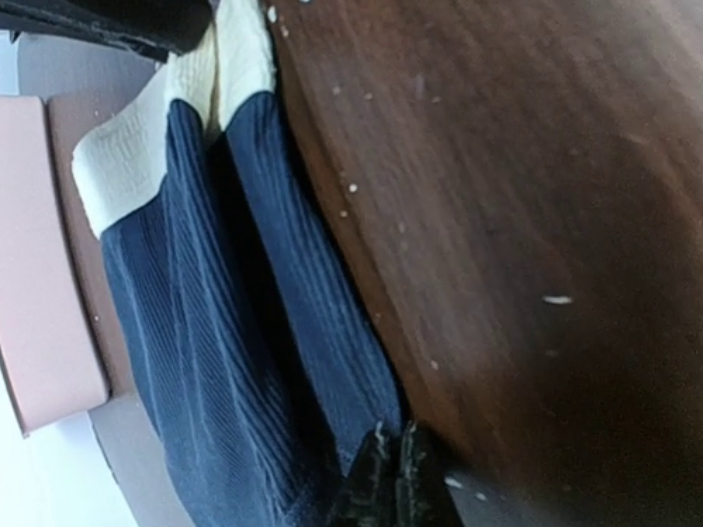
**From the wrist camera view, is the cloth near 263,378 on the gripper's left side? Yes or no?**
yes

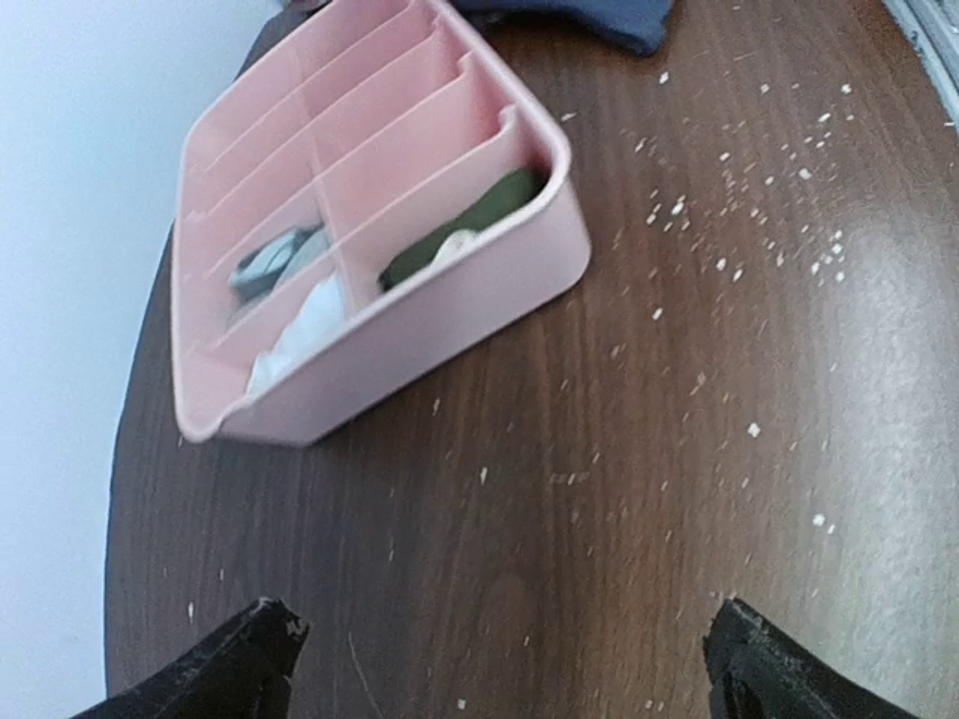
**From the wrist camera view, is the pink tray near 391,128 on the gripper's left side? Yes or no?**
yes

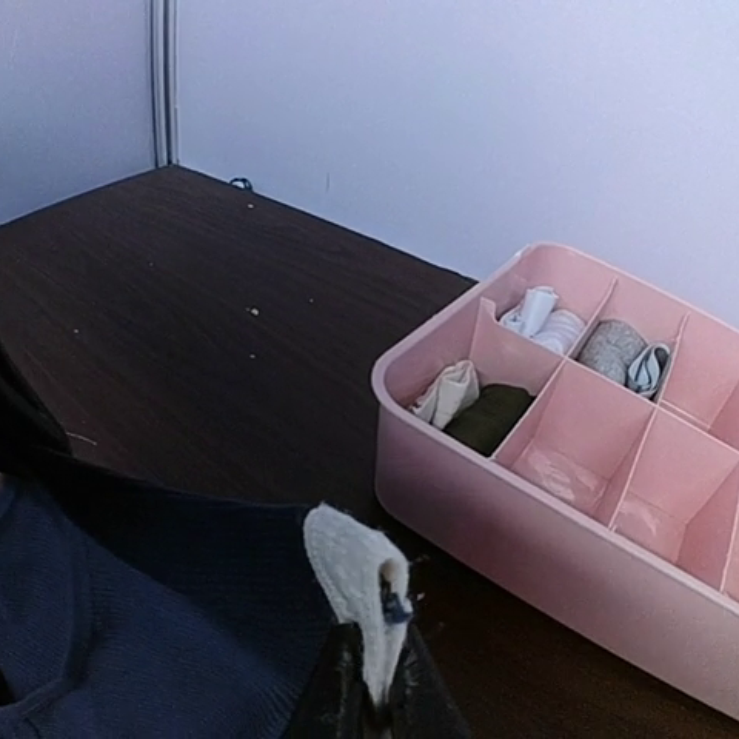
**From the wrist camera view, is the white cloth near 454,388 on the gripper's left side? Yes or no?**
no

